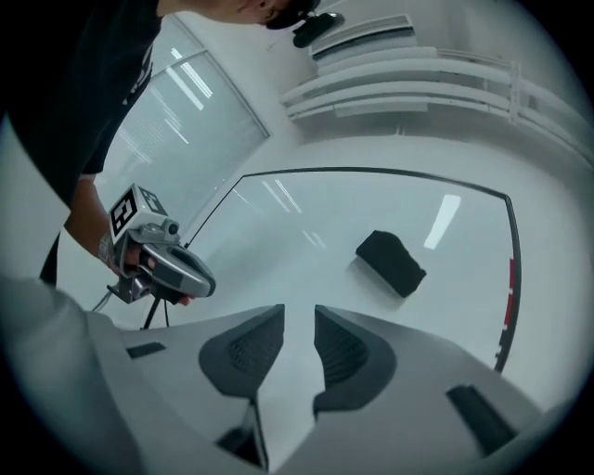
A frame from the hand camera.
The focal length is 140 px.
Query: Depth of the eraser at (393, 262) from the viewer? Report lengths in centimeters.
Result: 19.2 cm
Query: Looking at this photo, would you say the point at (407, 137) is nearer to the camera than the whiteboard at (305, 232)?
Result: No
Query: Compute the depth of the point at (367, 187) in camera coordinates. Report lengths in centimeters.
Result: 34.3 cm
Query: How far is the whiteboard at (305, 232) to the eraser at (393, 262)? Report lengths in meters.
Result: 0.218 m
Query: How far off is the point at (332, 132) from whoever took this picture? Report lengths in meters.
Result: 1.417 m
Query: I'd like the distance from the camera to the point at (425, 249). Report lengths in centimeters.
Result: 20.7 cm
